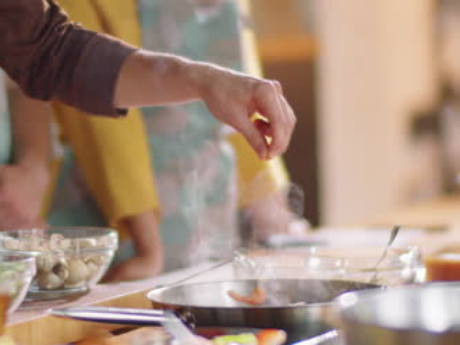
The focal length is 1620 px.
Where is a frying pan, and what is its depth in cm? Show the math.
Location: (230, 313)
Endpoints: (52, 310), (378, 285)
Size in the image = √((378 - 52)² + (310 - 285)²) = 327 px
Real size ≈ 37.6 cm
Depth = focal length × real size / size in the image = 1620 × 37.6 / 327 = 186.3 cm
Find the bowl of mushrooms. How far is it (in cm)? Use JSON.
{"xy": [62, 257], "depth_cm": 215.8}
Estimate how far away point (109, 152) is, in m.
3.031
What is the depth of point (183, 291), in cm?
199.2
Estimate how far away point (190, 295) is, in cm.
199.7
